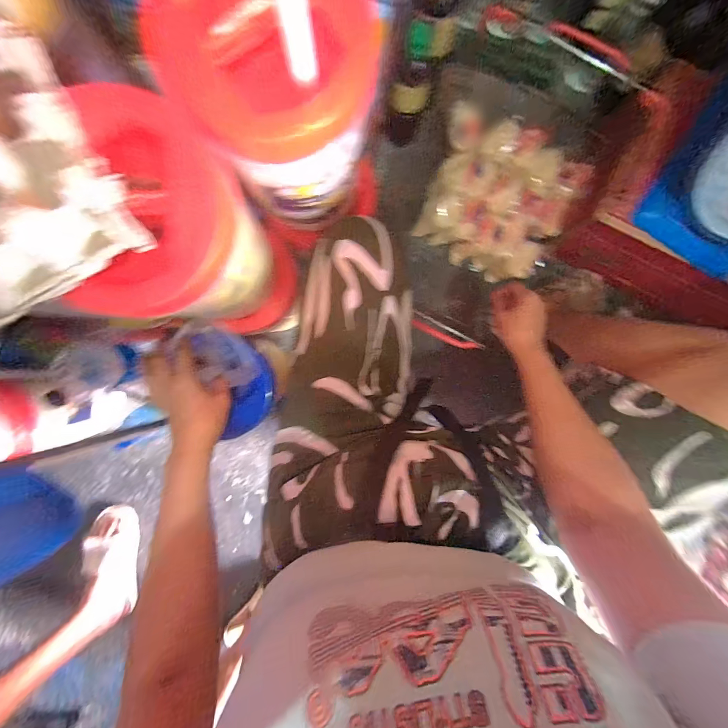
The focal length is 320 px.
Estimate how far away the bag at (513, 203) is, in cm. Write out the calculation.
Edges: (526, 125), (455, 265)
True size ≈ 30.0 cm
Apparent size = √((526 - 455)² + (265 - 125)²) = 157 px
Distance = focal length × true size / apparent size = 320 × 30.0 / 157 = 61.1 cm
